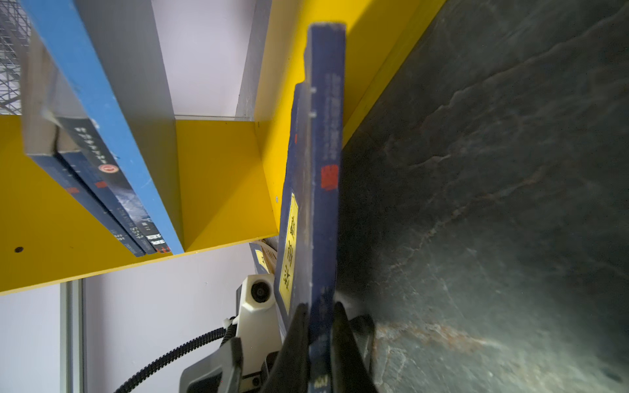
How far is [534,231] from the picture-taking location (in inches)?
3.13

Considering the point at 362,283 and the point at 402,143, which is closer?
the point at 402,143

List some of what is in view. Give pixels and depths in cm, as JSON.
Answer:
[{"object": "navy book", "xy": [323, 153], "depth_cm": 6.7}]

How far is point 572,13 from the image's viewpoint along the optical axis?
0.217ft

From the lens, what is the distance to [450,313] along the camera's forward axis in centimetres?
11.1

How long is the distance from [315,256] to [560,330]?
0.290 feet

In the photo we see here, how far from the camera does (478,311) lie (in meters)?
0.099

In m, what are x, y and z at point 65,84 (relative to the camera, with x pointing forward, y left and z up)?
(0.100, 0.114, 0.045)

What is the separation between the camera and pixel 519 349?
8.7 centimetres

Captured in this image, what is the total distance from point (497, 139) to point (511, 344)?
78 mm

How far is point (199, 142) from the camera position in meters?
0.343

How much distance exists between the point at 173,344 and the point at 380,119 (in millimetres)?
689

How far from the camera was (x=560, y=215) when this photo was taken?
2.88 inches

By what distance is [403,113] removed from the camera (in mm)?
123

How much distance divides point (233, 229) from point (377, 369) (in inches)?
8.81

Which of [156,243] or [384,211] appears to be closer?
[384,211]

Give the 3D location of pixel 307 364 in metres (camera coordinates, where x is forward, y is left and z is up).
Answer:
(0.068, 0.003, -0.050)

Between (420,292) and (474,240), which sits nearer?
(474,240)
